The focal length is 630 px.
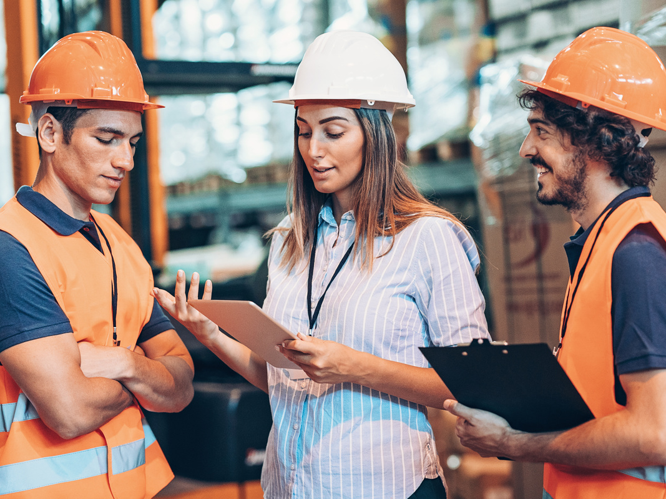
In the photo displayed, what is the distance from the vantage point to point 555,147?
4.97 feet

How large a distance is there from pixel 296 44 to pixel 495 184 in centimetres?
258

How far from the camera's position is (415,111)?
5.49m

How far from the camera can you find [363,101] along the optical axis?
1.71m

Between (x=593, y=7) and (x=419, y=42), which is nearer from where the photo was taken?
(x=593, y=7)

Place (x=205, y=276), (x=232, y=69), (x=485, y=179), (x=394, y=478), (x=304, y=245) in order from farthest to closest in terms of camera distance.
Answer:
(x=205, y=276) → (x=485, y=179) → (x=232, y=69) → (x=304, y=245) → (x=394, y=478)

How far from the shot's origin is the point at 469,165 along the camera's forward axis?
5313 millimetres

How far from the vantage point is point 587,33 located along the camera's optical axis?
60.6 inches

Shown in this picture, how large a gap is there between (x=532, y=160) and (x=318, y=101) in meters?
0.59

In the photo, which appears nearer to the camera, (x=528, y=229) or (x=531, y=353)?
(x=531, y=353)

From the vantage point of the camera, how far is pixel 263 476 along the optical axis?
180 cm

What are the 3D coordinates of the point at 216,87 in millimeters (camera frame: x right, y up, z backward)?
(-643, 896, -3495)

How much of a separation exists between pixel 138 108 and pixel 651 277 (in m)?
1.39

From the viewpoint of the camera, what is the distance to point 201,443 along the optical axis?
355 cm

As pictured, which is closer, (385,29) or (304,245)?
(304,245)

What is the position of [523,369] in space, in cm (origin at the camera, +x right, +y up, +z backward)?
(38, -24, -126)

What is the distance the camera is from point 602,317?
1.31 m

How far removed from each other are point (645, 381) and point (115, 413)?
4.09ft

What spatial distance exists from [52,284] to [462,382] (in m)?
1.01

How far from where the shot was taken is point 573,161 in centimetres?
149

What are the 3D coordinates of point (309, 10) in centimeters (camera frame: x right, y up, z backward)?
(-20, 213, -562)

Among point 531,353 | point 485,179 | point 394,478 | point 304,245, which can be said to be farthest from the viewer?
point 485,179

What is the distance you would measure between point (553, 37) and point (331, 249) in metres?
3.20
